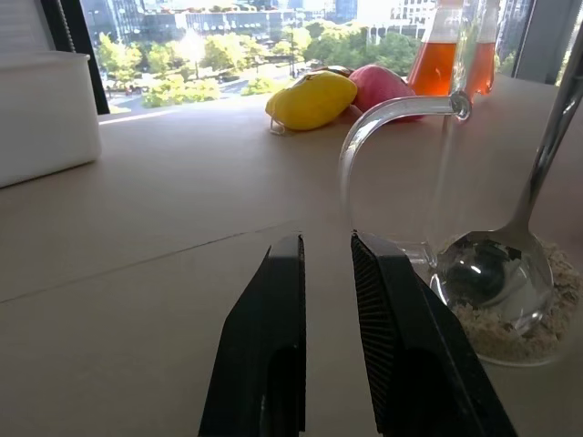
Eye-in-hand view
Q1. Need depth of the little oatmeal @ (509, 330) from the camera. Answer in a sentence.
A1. Seen from the camera, the little oatmeal @ (509, 330) lies at a depth of 135 millimeters.

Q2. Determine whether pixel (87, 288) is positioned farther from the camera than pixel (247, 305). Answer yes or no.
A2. yes

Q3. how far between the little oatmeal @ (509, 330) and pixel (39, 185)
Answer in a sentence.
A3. A straight line from the little oatmeal @ (509, 330) to pixel (39, 185) would be 353 millimeters long.

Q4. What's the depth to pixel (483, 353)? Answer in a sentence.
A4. The distance from the camera to pixel (483, 353) is 136 millimeters.

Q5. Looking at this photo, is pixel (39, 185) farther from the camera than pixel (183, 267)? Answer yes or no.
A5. yes

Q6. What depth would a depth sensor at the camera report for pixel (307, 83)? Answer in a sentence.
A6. As far as I can tell, pixel (307, 83) is 404 millimeters from the camera.

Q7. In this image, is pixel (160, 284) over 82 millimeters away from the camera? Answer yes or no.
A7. yes

